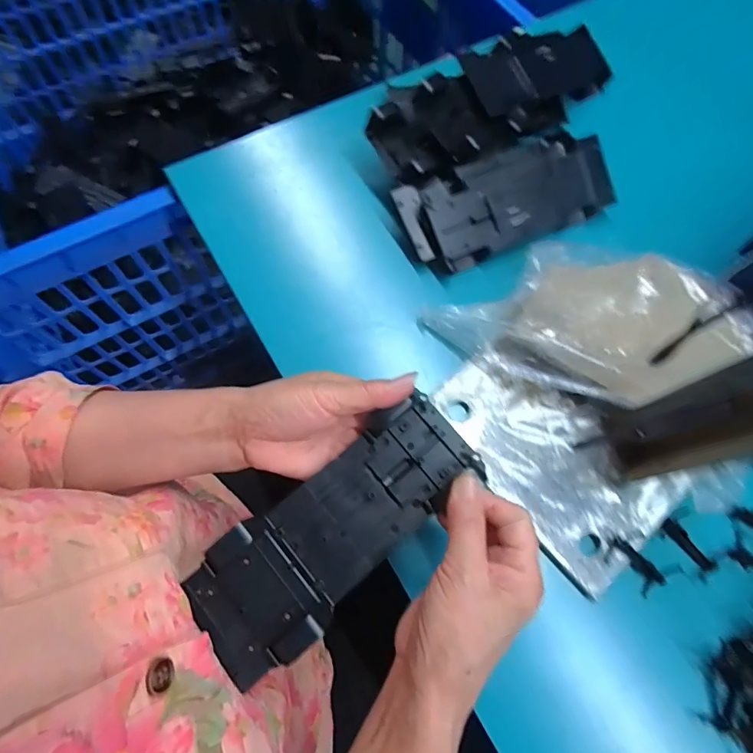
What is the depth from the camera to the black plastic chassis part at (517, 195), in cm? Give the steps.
Edge pixels: (406, 237), (607, 167)
Actual span across the view ≈ 20.7 cm
Span in pixels = √((607 − 406)² + (237 − 167)²) = 213 px
Focal length ≈ 450 px
Depth = focal length × actual span / span in pixels = 450 × 20.7 / 213 = 43.7 cm
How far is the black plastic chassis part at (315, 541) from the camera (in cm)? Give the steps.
Edge pixels: (213, 650), (462, 437)
Actual span across the view ≈ 20.2 cm
Span in pixels = √((462 − 213)² + (650 − 437)²) = 328 px
Depth = focal length × actual span / span in pixels = 450 × 20.2 / 328 = 27.7 cm
